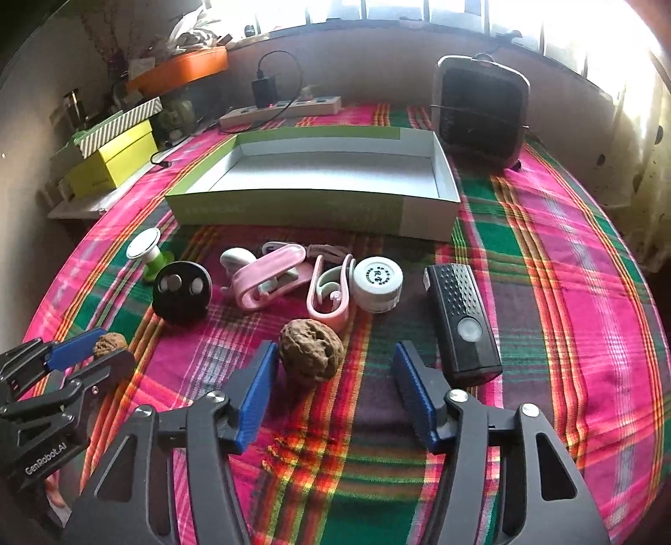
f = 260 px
**Question:** Checking: how far is pixel (341, 338) from pixel (461, 424)? [centimeters] Number only.
**Answer:** 8.2

**Question:** Need depth of pixel (341, 338) from the camera. [centimeters] Number only.
**Answer:** 13.4

**Question:** How much further from the lens than pixel (461, 424) is pixel (180, 458)? [centimeters] Number only.
**Answer:** 3.2

